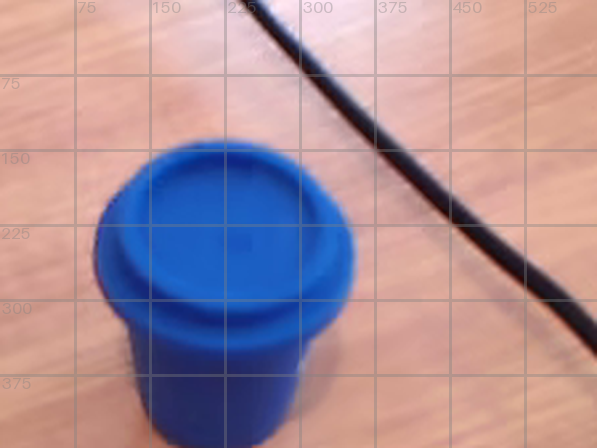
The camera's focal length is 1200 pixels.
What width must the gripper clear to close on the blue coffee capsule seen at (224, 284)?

Approximately 3.2cm.

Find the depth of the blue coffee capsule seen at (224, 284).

Approximately 15.6cm.

